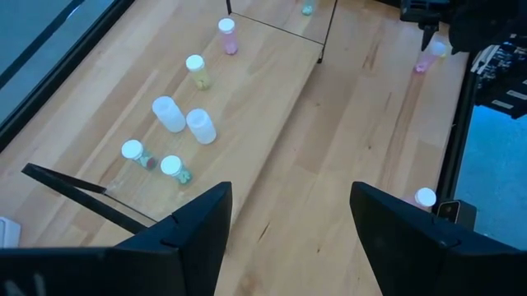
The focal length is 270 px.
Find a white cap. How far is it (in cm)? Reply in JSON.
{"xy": [132, 148], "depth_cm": 35.9}
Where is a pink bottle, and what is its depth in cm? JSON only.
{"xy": [226, 25], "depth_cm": 43.6}
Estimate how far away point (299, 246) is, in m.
0.41
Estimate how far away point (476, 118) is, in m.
1.41
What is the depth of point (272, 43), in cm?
49.8
